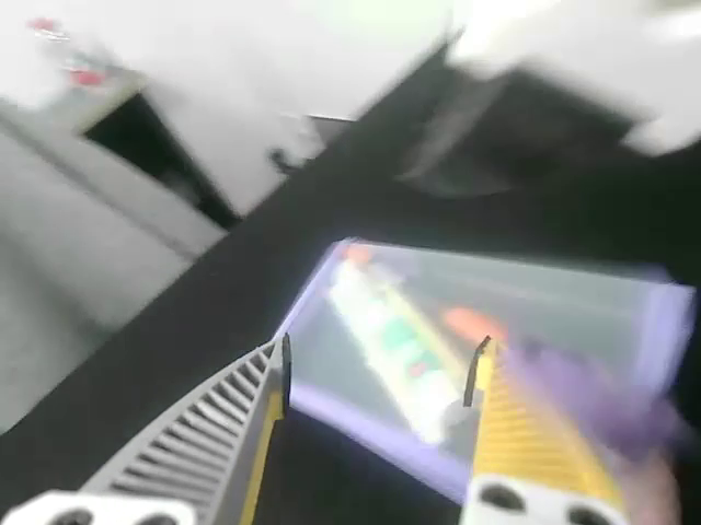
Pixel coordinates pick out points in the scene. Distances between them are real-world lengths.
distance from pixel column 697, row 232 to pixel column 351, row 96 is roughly 92 centimeters
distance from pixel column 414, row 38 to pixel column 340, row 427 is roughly 74 centimeters
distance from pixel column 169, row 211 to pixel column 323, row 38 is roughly 57 centimeters
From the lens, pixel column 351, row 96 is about 111 centimeters away.
